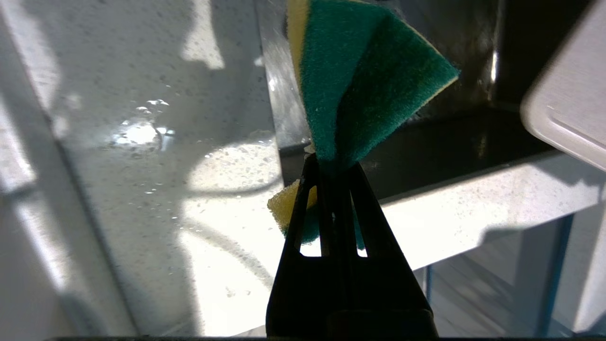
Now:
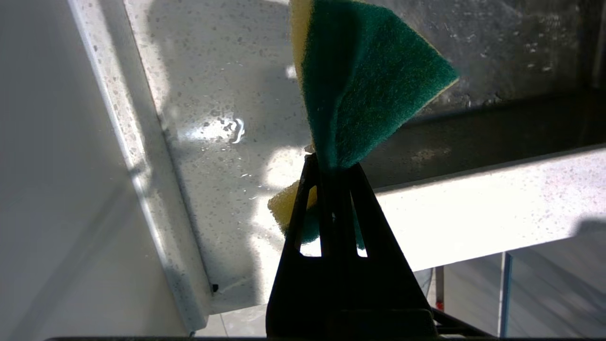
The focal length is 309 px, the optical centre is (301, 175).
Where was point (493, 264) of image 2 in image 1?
hidden
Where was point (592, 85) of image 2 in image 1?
[489, 106]
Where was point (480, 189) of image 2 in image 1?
[406, 213]
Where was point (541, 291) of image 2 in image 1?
[455, 281]
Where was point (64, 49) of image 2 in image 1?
out of view
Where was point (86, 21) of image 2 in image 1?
out of view
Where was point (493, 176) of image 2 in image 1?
[416, 201]
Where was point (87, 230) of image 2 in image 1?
out of view
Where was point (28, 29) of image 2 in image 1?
out of view
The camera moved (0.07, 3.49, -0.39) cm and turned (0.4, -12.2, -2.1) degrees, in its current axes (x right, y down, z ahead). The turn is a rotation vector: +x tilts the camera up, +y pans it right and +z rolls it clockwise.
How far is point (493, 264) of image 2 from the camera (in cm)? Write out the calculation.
In image 1: hidden, so can't triangulate
Depth by eye ~ 95.3 cm
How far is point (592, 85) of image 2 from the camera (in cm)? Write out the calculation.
In image 1: (489, 106)
Lens distortion: small
Without the rotation = (489, 106) rotated by (-0.4, 12.2, 2.1) degrees = (597, 106)
Disparity in y = 106 - 85 = 21 px
Pixels from centre = 106 - 175 = -69 px
Depth = (focal length * move down - pixels from centre * move ahead) / disparity = (309 * 3.49 - (-69) * (-0.39)) / 21 = (1078.41 - 26.91) / 21 = 1051.5 / 21 = 50.1 cm
